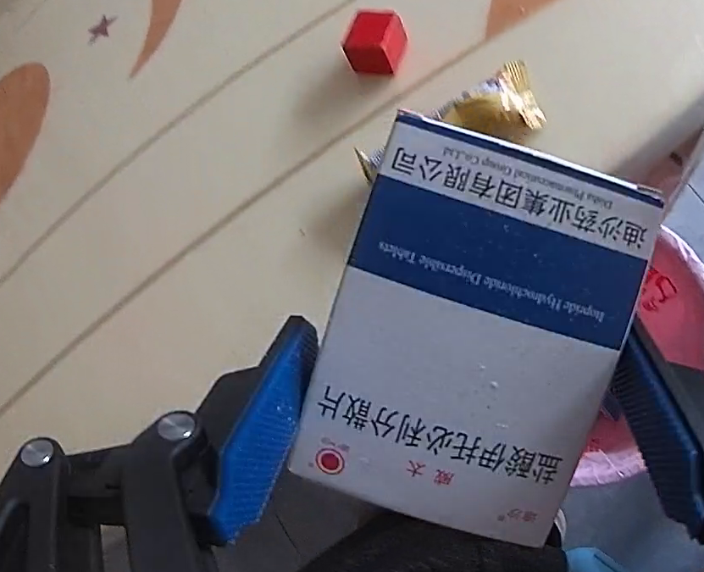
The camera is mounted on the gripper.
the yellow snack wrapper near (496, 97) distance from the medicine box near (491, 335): 19 centimetres.
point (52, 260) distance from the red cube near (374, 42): 29 centimetres.
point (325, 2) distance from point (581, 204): 32 centimetres.
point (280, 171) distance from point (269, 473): 25 centimetres.
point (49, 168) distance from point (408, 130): 41 centimetres.
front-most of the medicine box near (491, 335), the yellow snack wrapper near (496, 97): The medicine box.
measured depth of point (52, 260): 37 centimetres.
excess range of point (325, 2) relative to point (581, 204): 25 centimetres.
